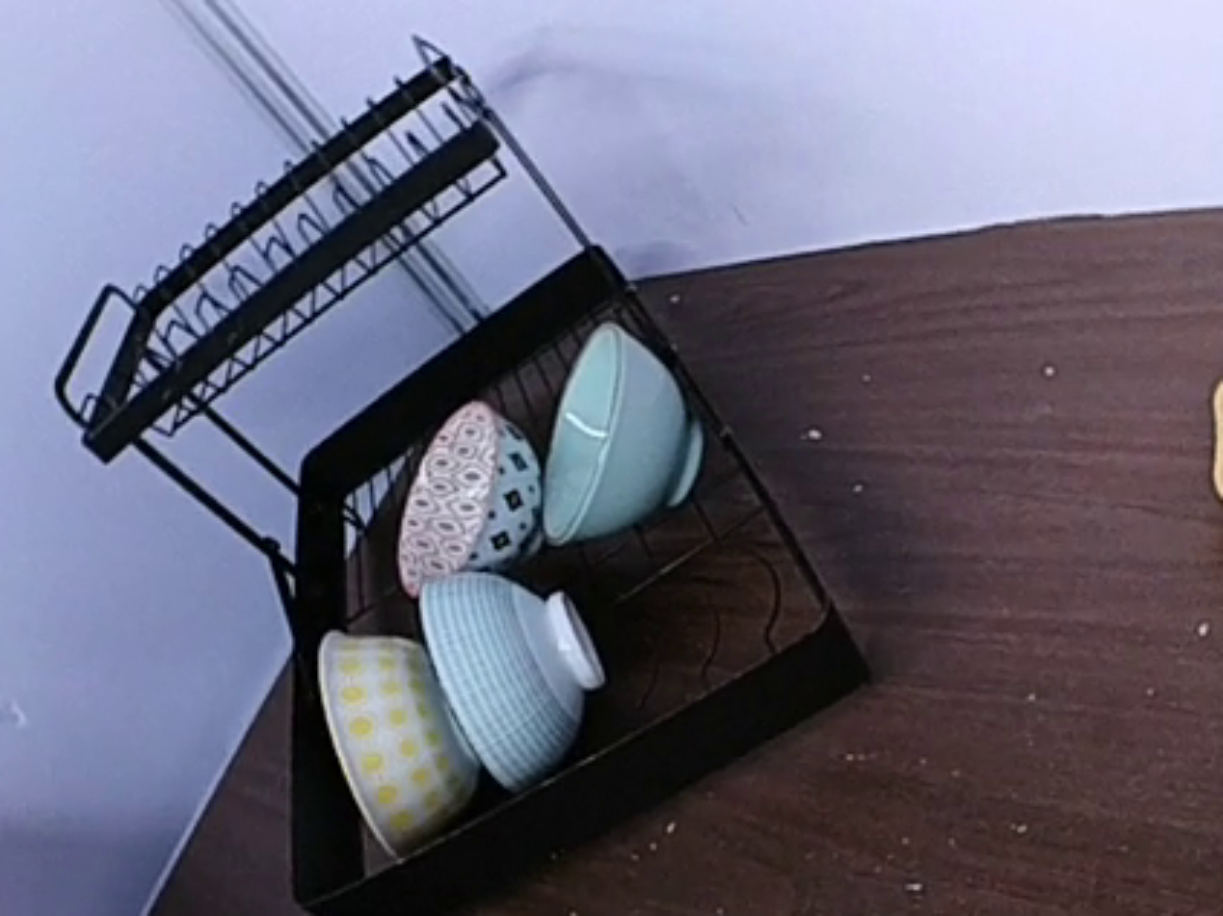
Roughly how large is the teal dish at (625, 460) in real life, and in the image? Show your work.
Real size ≈ 9.5 cm
Edge pixels: (609, 532), (646, 348)
Apparent size = sqrt((646 - 609)^2 + (532 - 348)^2) = 188 px
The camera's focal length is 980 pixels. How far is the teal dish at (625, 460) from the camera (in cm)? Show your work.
Distance from the camera = focal length * real size / apparent size = 980 * 9.5 / 188 = 49.5 cm
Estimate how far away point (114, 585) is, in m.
0.667
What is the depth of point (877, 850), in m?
0.374
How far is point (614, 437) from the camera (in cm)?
47.3
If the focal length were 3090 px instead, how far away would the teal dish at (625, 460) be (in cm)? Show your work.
Distance from the camera = focal length * real size / apparent size = 3090 * 9.5 / 188 = 156.1 cm
